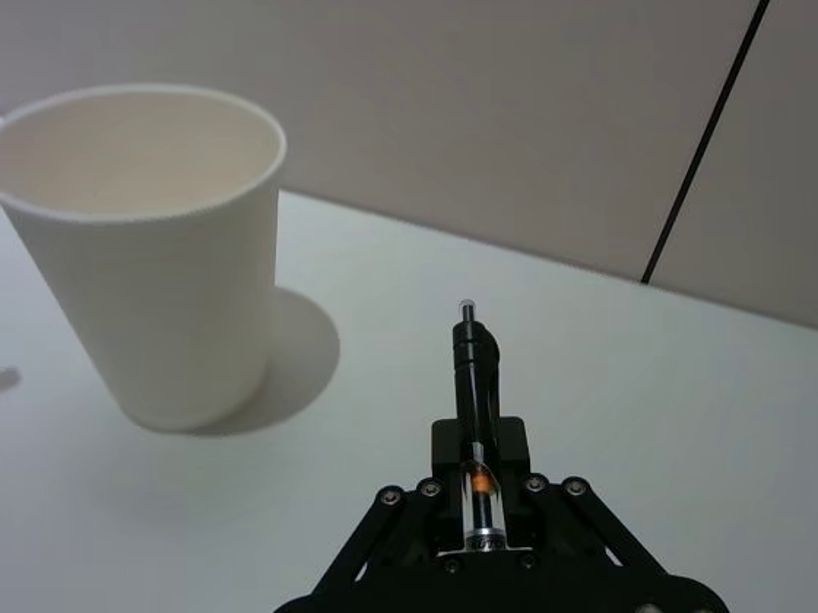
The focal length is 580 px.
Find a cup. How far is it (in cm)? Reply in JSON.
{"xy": [154, 248], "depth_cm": 17.7}
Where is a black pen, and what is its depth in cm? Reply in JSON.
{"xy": [475, 367], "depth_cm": 16.7}
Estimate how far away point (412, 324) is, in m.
0.297
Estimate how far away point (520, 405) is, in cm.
26.7
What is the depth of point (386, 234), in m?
0.354
